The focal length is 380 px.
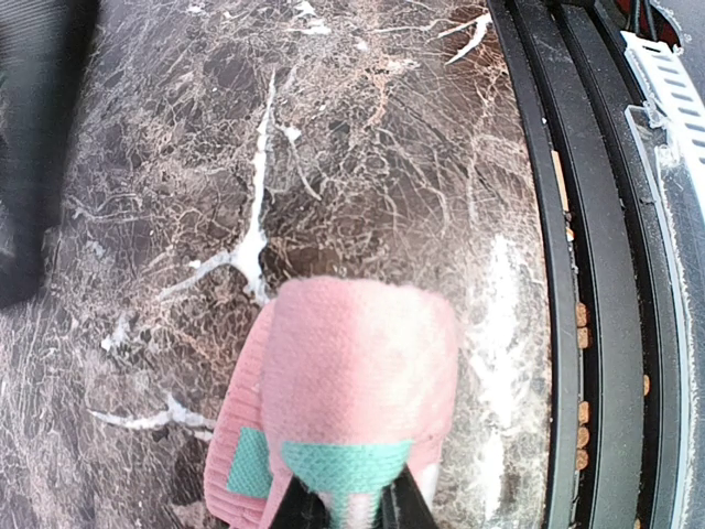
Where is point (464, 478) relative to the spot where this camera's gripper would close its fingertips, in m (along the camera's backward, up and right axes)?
(-0.016, -0.018, 0.037)

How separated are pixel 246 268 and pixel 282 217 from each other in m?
0.024

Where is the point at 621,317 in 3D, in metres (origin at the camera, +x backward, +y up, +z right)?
(-0.114, -0.019, 0.104)

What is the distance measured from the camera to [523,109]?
0.149 metres

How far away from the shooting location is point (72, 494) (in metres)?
0.118

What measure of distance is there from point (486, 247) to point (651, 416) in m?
0.095

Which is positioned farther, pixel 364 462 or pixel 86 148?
pixel 86 148

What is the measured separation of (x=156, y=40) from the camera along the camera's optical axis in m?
0.209

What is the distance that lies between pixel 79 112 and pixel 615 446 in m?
0.335

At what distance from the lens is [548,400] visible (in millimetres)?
110

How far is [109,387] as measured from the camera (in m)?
0.133

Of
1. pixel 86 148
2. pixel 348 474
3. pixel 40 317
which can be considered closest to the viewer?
pixel 348 474

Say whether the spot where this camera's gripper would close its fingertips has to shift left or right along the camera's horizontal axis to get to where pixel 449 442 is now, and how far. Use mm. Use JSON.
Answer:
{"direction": "right", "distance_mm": 33}

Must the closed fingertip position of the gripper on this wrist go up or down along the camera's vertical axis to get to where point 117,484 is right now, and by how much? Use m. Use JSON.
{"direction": "down", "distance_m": 0.038}

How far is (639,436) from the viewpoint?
3.90 inches

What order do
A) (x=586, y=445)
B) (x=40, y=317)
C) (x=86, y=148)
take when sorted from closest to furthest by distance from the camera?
1. (x=586, y=445)
2. (x=40, y=317)
3. (x=86, y=148)

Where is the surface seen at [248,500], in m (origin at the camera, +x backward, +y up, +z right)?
(-0.100, -0.073, -0.030)

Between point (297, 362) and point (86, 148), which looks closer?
point (297, 362)

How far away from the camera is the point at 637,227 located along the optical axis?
4.98 inches

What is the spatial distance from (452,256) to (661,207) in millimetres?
100

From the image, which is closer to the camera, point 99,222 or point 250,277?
point 250,277

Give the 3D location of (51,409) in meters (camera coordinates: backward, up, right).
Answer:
(-0.133, -0.068, -0.138)

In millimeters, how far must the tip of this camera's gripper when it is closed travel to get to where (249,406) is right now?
37

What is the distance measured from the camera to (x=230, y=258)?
0.143 m

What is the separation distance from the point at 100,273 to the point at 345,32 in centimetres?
17.5

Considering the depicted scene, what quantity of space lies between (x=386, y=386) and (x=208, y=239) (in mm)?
104

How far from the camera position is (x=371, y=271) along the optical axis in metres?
0.134
